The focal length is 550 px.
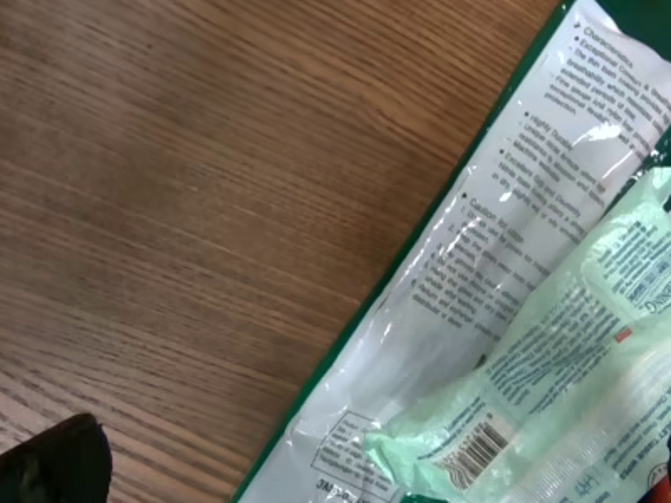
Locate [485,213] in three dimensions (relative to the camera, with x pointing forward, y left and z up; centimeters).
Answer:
(17.3, -4.9, 1.2)

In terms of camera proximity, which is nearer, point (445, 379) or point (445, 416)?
point (445, 416)

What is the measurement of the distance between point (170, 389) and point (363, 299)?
0.073 metres

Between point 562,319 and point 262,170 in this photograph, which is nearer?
point 562,319

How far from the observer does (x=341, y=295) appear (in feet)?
0.630

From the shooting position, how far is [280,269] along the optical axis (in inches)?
7.51

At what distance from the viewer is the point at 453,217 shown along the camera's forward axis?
0.567 ft

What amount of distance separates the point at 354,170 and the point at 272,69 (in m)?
0.043

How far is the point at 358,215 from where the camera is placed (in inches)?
7.47

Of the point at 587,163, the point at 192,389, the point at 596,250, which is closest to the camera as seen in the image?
the point at 596,250

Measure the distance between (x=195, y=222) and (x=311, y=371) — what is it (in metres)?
0.065

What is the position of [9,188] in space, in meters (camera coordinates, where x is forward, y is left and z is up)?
(0.186, 0.104, 0.020)

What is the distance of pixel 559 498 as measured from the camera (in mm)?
154

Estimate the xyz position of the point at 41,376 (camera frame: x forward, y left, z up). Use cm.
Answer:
(19.2, 9.8, -4.2)

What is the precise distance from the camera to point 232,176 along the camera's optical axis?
0.615 ft

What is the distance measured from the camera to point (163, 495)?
19.7cm

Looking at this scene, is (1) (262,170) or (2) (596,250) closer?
(2) (596,250)

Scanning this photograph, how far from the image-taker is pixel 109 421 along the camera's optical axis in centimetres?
19.4

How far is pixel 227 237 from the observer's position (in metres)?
0.189

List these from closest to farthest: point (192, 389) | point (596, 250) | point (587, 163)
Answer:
point (596, 250)
point (587, 163)
point (192, 389)

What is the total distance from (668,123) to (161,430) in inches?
7.98

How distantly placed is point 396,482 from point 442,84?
132mm

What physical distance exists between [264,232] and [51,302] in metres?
0.073
